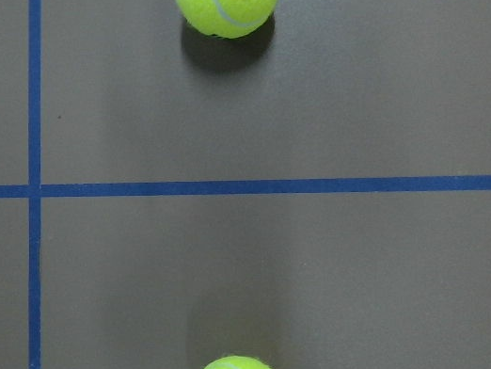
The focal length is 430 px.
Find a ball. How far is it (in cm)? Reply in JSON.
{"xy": [224, 5], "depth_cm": 26.6}
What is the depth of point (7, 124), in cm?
34.5
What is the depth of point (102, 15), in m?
0.34
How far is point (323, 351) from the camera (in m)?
0.31
